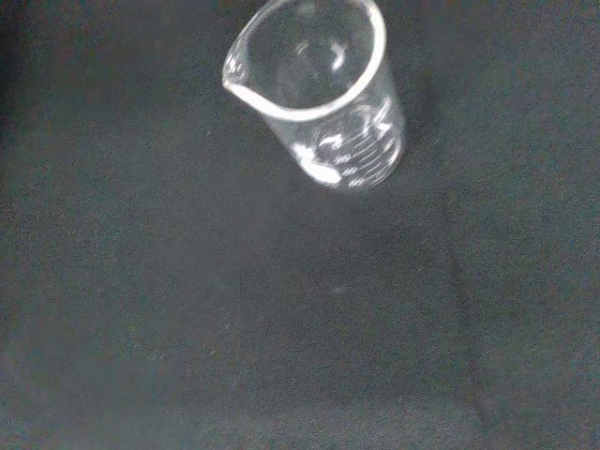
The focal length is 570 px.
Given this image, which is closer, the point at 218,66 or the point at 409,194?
the point at 409,194

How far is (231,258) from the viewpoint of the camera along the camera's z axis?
0.875 feet

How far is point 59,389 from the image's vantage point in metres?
0.27

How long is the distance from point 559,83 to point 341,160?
0.335 ft

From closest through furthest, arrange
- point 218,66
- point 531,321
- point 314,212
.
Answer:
point 531,321, point 314,212, point 218,66

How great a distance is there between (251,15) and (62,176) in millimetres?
133

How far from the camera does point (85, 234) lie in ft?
0.97

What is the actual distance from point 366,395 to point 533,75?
0.15m

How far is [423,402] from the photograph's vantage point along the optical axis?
22.3cm

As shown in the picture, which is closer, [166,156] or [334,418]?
[334,418]

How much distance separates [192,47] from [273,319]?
158 mm

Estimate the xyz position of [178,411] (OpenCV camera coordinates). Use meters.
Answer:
(-0.054, 0.081, 0.251)

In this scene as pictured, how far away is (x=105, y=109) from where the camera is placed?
12.46 inches

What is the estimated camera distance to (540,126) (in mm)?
244

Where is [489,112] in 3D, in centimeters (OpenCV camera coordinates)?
(8.2, -5.0, 25.3)

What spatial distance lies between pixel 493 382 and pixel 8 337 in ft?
0.75

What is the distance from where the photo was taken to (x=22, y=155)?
323 mm

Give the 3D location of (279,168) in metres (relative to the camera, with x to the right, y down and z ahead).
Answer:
(-0.011, -0.028, 0.274)

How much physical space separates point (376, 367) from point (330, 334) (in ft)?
0.08

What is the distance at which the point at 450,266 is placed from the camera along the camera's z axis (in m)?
0.24

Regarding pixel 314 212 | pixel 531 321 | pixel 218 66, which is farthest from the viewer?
pixel 218 66

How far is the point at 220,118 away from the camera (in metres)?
0.29
